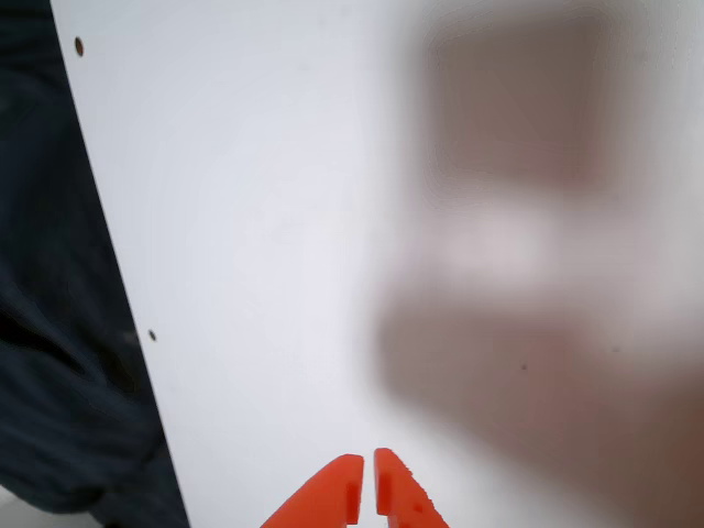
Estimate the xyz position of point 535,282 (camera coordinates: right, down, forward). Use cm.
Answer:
(5.2, 0.3, 10.7)

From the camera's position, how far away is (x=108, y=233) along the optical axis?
1.072ft

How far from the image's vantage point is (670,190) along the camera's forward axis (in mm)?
85

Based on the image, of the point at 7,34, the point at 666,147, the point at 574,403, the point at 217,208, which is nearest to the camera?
the point at 666,147

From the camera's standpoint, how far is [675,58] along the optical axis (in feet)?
0.251

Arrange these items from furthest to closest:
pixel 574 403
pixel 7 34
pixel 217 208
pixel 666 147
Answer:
pixel 7 34
pixel 217 208
pixel 574 403
pixel 666 147

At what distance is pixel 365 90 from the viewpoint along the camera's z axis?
0.113 metres

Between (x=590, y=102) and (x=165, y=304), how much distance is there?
0.217 meters

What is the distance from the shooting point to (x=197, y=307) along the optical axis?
20.4 centimetres

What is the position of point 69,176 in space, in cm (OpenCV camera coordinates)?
(-21.9, -7.3, 29.9)

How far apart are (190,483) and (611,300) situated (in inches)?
12.52

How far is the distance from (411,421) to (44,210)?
12.94 inches

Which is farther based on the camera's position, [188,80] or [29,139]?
[29,139]

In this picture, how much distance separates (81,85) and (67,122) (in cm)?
12.0

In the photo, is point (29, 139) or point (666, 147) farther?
point (29, 139)

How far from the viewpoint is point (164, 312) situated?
0.226 m

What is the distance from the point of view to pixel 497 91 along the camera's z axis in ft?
0.314

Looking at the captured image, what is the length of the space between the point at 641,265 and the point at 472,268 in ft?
0.134

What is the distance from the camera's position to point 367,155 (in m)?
0.120

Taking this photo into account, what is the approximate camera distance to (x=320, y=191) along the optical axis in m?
0.135

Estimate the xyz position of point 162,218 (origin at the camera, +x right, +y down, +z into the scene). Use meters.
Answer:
(-0.094, -0.026, 0.193)

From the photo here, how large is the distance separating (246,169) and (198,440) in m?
0.203
